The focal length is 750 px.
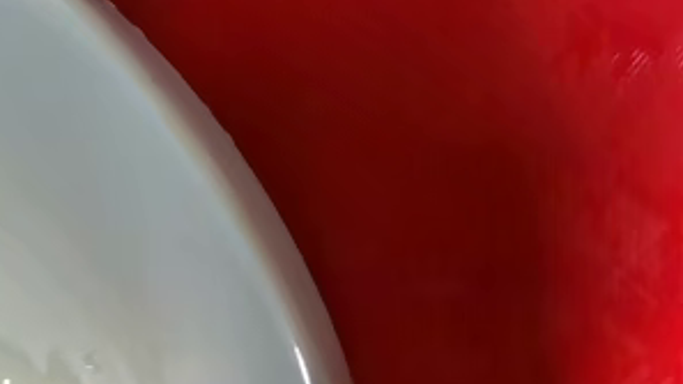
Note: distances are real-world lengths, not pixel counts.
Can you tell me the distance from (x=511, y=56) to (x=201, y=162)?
0.129 feet

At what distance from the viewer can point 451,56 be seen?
8.4 centimetres

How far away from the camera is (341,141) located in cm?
9.1

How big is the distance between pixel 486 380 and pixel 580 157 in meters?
0.03

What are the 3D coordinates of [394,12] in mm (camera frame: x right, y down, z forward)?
(6, -20, 86)

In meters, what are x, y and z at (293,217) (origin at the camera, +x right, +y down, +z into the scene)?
(-0.006, 0.003, 0.096)

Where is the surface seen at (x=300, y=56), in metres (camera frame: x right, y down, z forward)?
(-0.005, -0.016, 0.091)

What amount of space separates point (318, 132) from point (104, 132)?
2.8cm

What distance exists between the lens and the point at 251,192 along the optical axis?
0.313 feet

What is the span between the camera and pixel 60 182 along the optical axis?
10.2cm

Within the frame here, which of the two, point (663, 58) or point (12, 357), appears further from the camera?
point (12, 357)

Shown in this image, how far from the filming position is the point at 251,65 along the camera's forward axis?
0.307 ft

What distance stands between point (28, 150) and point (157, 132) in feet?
0.07

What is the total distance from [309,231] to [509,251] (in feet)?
0.08

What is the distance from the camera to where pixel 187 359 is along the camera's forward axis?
0.10 meters

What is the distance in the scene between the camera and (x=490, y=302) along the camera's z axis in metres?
0.09

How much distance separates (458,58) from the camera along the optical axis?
8.4 cm

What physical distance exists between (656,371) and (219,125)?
0.06 m

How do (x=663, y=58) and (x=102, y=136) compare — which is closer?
(x=663, y=58)

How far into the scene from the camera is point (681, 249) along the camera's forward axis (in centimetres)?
8.0
